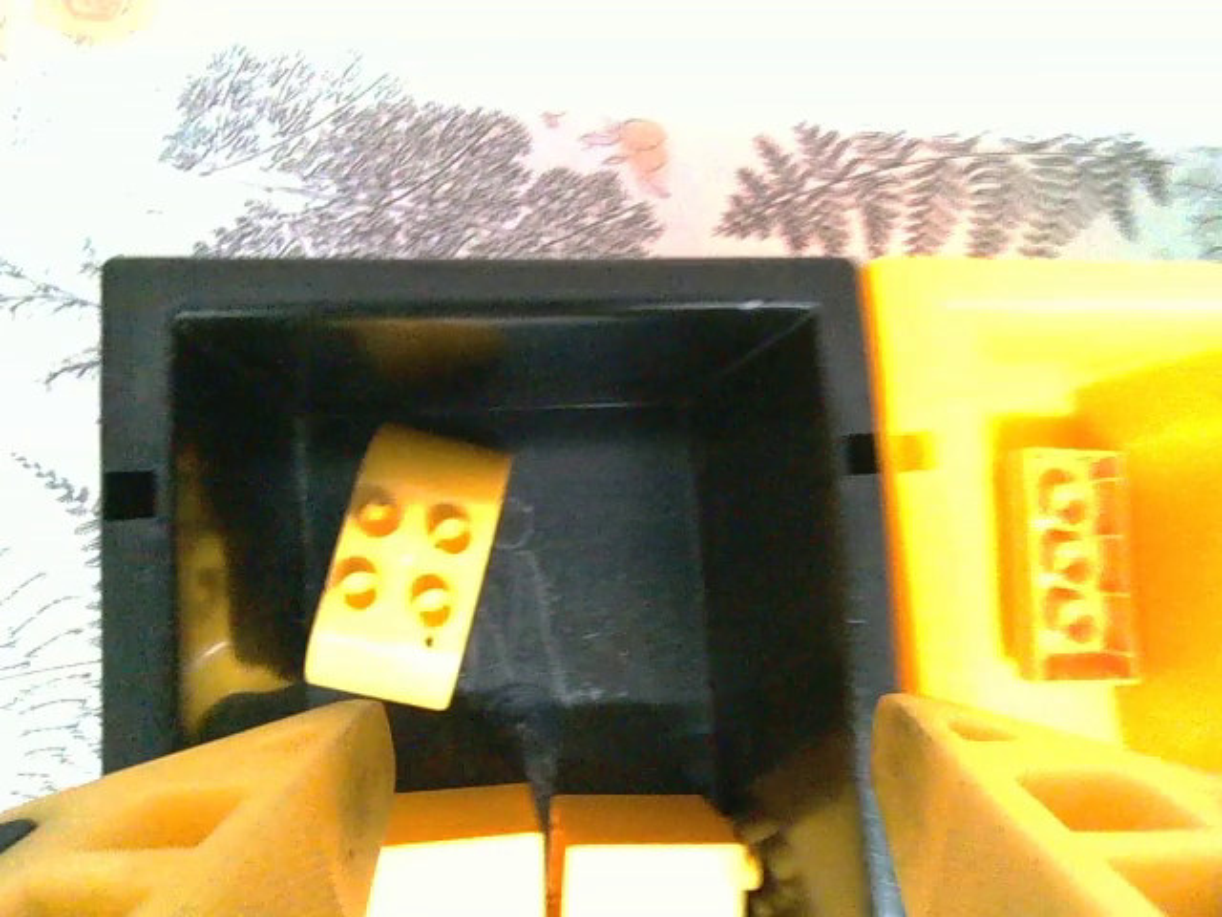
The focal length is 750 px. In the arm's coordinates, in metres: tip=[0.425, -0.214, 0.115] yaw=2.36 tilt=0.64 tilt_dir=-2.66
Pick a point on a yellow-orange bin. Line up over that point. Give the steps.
Yellow-orange bin: pixel (1051, 390)
Where the gripper would land: (547, 655)
Gap right in the picture ≈ 0.146 m
Gap up in the picture ≈ 0.070 m
Picture right, in the arm's axes = (cos(yaw), sin(yaw)) = (cos(2.36), sin(2.36)) = (-0.710, 0.704)
Picture up, in the arm's axes = (-sin(yaw), cos(yaw)) = (-0.704, -0.710)
Move = gap right × picture right + gap up × picture up = 0.146 × (-0.710, 0.704) + 0.070 × (-0.704, -0.710) = (-0.153, 0.053) m
New position = tip + move = (0.425, -0.214) + (-0.153, 0.053) = (0.272, -0.161) m
Length of the move = √((-0.153)² + 0.053²) = 0.162 m
Already lined up (within 0.02 m)? 0.162 ≥ 0.02, so no
